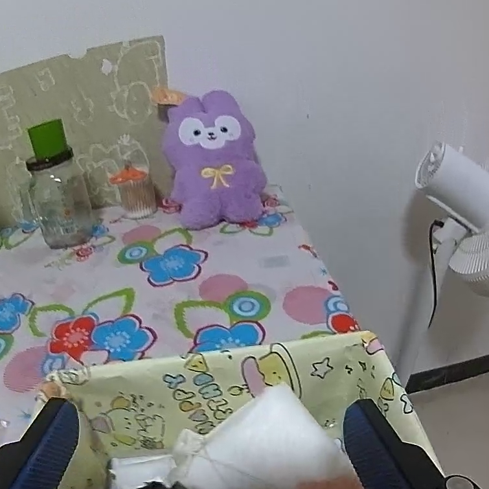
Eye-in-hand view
Would you say the plush rabbit is wider than 7.7 in? -> nope
Using the jar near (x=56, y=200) as the anchor, say whether the plush rabbit is right or left of it in the image. -> right
Which way along the image's horizontal axis does the jar need to go to meet the fabric storage basket near (x=135, y=408)? Reply with left or right. -> right
With respect to the picture, does the jar head down or up to reach the fabric storage basket near (x=135, y=408)? -> down
i need to know: does the fabric storage basket near (x=135, y=408) go farther from the camera or closer to the camera when it's moved to the jar? -> farther
With respect to the plush rabbit, does the fabric storage basket near (x=135, y=408) appear down or up in the frame? -> down
